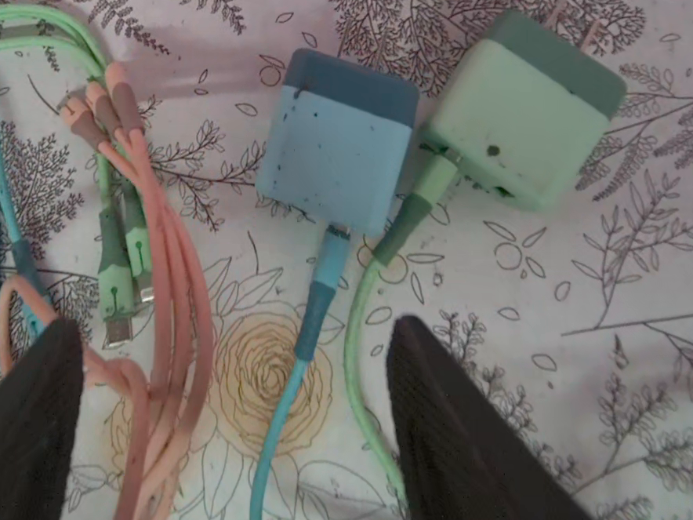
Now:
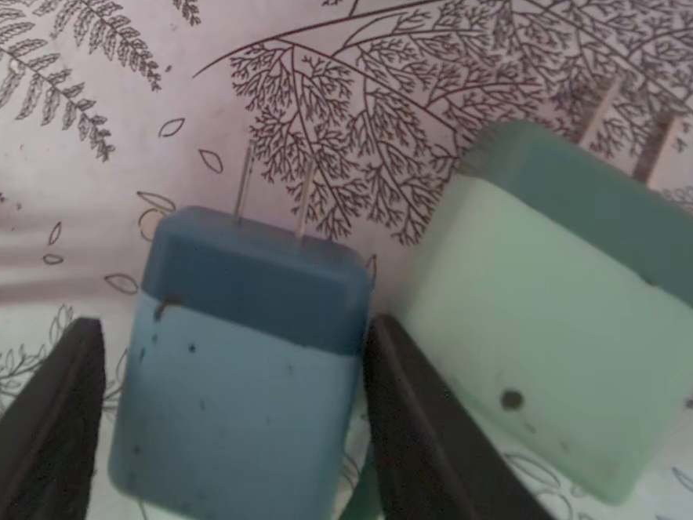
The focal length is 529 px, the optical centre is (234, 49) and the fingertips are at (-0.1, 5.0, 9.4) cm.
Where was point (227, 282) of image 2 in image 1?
[336, 81]
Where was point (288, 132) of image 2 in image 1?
[360, 26]
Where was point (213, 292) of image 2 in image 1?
[329, 85]
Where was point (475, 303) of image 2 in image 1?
[477, 104]
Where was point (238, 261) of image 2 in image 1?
[345, 70]
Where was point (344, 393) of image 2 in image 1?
[402, 145]
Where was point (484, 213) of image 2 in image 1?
[485, 57]
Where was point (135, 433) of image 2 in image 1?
[278, 158]
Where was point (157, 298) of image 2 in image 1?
[296, 87]
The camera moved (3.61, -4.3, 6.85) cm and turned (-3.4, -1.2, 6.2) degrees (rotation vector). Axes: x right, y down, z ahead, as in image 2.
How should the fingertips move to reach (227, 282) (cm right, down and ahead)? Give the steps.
Match in image 1: (336, 81)
Lens distortion: small
Without the rotation = (336, 81) rotated by (3.4, 1.2, -6.2) degrees = (349, 38)
Parallax in y = 38 - 282 = -244 px
Pixels from centre = 38 - 49 = -11 px
Depth = (focal length * move down - pixels from centre * move ahead) / parallax = (529 * (-4.3) - (-11) * 6.85) / (-244) = (-2274.7 - (-75.35)) / (-244) = -2199.35 / (-244) = 9.0 cm
Right of the camera ≈ -0.1 cm
Down from the camera ≈ 3.7 cm
From the fingertips = (right, down, depth) - fingertips = (-0.1, 3.7, 9.0) - (-0.1, 5.0, 9.4) = (0.0, -1.3, -0.4) cm
Between the fingers? maybe
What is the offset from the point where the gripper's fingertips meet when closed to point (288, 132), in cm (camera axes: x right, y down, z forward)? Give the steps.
Match in image 1: (360, 26)
Lens distortion: small
Without the rotation = (360, 26) rotated by (3.4, 1.2, -6.2) degrees = (367, -20)
Parallax in y = -20 - 132 = -152 px
Pixels from centre = -20 - 49 = -69 px
Depth = (focal length * move down - pixels from centre * move ahead) / parallax = (529 * (-4.3) - (-69) * 6.85) / (-152) = (-2274.7 - (-472.65)) / (-152) = -1802.05 / (-152) = 11.9 cm
Right of the camera ≈ 1.2 cm
Down from the camera ≈ 1.7 cm
From the fingertips = (right, down, depth) - fingertips = (1.2, 1.7, 11.9) - (-0.1, 5.0, 9.4) = (1.3, -3.3, 2.5) cm
Between the fingers? no
